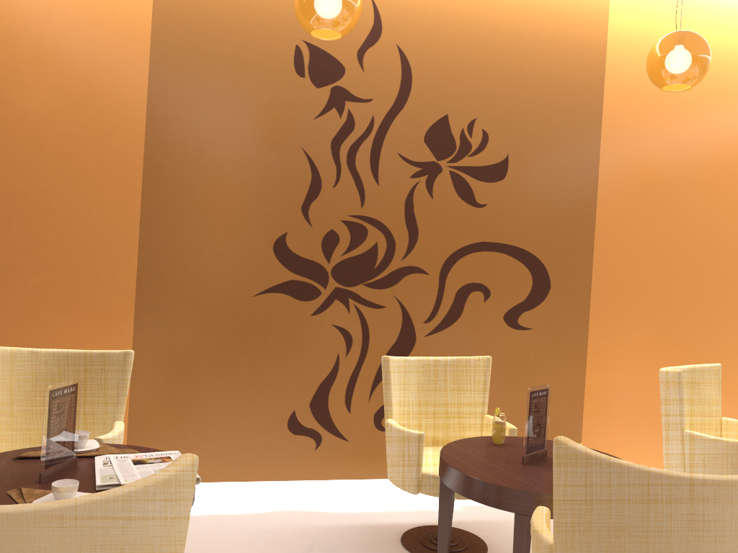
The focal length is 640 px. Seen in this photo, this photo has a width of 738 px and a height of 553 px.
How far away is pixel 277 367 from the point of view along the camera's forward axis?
13.4 ft

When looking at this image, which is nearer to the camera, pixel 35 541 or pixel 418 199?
pixel 35 541

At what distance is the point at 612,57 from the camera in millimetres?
4611

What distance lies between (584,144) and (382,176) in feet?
4.98

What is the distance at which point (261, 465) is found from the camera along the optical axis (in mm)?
4067

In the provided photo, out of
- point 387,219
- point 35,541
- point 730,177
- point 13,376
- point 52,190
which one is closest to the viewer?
point 35,541

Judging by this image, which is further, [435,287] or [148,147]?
[435,287]

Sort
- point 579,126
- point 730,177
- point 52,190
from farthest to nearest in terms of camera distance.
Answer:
point 730,177 → point 579,126 → point 52,190

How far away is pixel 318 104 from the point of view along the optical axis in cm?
411

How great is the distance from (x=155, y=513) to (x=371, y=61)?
3428mm

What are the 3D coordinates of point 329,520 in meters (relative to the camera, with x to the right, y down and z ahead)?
(-0.23, 1.44, 3.75)

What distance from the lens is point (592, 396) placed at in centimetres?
463

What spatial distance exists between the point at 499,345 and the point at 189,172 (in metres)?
2.36

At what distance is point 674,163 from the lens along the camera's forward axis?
4.76m

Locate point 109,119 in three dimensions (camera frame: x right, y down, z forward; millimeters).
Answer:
(-1544, -934, 3809)

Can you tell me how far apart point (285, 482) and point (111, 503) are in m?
3.05

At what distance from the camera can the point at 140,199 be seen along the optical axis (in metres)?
3.86

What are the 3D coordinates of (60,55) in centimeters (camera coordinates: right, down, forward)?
(-180, -130, 374)

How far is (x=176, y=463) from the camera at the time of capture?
1466mm

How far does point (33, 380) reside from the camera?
10.5ft

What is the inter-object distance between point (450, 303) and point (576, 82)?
6.00 ft

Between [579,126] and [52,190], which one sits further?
[579,126]

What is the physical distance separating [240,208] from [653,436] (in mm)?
3429
